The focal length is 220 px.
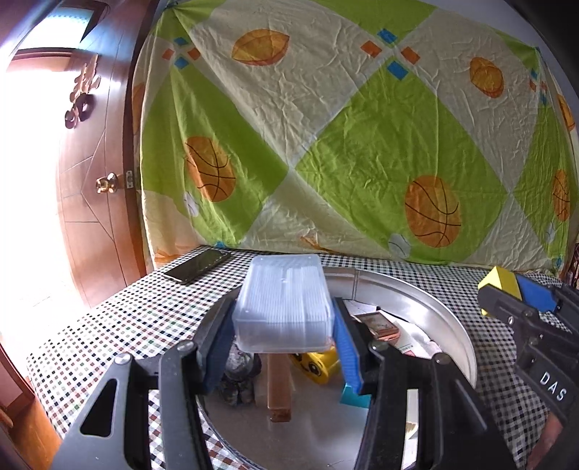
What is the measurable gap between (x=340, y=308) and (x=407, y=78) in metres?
0.487

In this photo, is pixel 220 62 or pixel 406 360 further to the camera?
pixel 220 62

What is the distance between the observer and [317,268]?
144 millimetres

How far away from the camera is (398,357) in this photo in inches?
2.58

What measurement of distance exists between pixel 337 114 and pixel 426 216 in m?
0.281

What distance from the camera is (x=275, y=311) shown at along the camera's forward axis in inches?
4.33

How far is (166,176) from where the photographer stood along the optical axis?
515 millimetres

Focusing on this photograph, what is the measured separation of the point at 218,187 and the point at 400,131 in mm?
416

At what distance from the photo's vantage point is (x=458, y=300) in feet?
1.002

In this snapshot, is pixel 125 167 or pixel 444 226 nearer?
pixel 444 226

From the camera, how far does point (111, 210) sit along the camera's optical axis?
55.6cm

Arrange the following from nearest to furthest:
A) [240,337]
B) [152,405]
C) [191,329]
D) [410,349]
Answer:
1. [240,337]
2. [152,405]
3. [410,349]
4. [191,329]

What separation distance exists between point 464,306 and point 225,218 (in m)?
0.534

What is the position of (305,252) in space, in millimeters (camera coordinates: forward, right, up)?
(520, 53, -12)

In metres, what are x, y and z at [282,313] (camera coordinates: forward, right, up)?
(0.108, 0.000, -0.033)

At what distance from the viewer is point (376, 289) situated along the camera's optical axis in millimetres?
285

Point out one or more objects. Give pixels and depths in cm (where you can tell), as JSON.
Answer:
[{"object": "yellow block", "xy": [501, 278]}, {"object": "black phone", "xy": [197, 265], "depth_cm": 45.2}, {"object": "copper-framed card", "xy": [377, 325], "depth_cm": 19.7}, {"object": "wooden door", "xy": [93, 180]}, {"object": "teal block", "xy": [356, 399]}, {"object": "brown wooden bar", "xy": [278, 390], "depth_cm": 13.6}]

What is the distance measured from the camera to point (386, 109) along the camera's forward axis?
0.343 metres
